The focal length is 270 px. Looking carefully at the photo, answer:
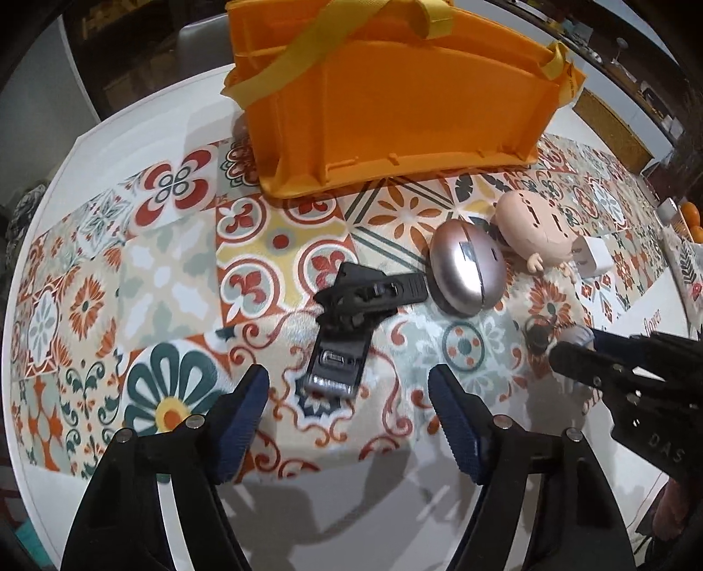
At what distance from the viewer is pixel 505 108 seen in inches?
6.02

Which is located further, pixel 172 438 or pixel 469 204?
pixel 469 204

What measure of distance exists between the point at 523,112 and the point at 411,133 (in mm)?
118

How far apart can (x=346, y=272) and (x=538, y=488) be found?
0.201m

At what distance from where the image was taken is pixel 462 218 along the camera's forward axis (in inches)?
7.58

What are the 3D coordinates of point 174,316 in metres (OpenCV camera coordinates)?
(-0.114, 0.011, 0.150)

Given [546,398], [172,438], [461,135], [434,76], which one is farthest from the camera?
[461,135]

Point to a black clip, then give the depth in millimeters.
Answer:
[352,321], 120 millimeters

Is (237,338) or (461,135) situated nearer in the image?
(237,338)

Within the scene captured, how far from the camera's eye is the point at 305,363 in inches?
5.75

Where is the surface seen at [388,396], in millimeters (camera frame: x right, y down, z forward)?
(22, 54, 142)

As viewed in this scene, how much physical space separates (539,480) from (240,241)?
0.891 ft

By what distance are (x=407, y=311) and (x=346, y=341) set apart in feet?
0.164

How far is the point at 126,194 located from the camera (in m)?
0.191

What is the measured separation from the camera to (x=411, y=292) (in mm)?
113

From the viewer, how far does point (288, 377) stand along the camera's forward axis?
14.3cm

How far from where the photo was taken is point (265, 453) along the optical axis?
4.94 inches

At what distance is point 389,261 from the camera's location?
0.173m
